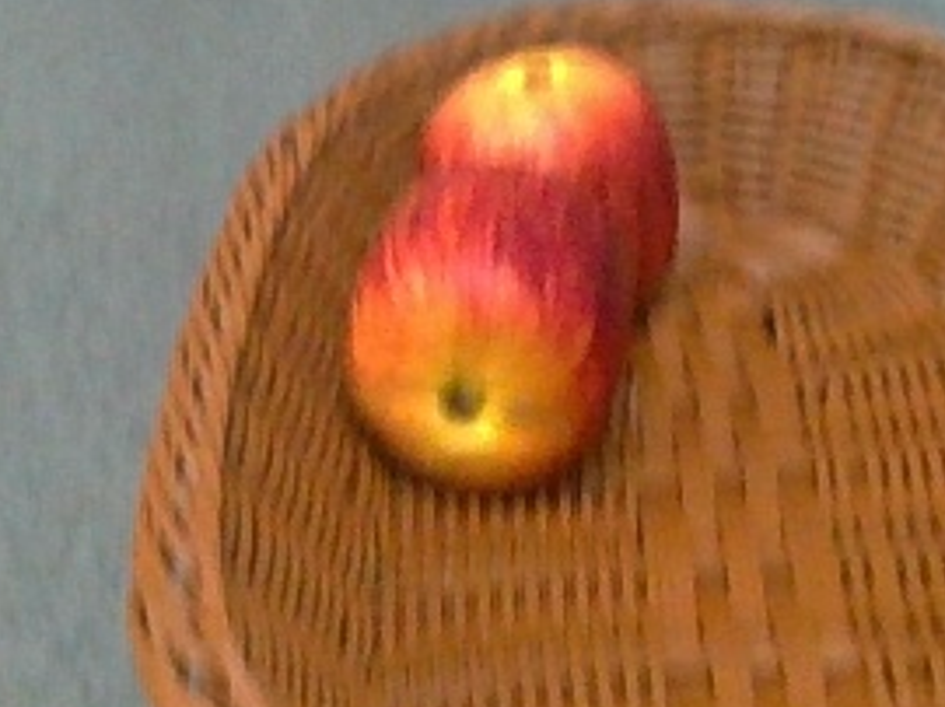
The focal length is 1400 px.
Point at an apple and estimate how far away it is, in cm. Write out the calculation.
Location: (495, 274)
Endpoints: (463, 483), (515, 169)
Size in pixels = sqrt((515 - 463)**2 + (483 - 169)**2) = 318 px
Real size ~ 7.1 cm
Depth = focal length * real size / size in pixels = 1400 * 7.1 / 318 = 31.3 cm
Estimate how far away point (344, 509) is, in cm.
30.9
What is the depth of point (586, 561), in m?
0.313
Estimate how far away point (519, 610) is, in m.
0.301
